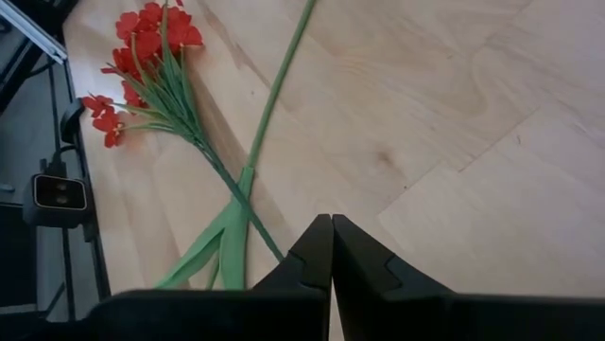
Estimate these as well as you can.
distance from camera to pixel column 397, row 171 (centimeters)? Roughly 17.2 centimetres
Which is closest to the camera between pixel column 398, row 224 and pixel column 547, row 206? Pixel column 547, row 206
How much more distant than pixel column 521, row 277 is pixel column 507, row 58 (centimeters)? Roughly 2.3 centimetres
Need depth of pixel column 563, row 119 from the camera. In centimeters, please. Roughly 13.8 centimetres
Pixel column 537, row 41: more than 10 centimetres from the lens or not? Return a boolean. True
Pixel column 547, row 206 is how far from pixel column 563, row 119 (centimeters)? Roughly 4.1 centimetres
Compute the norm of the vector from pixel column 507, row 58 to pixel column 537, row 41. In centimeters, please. Roughly 1.4 centimetres
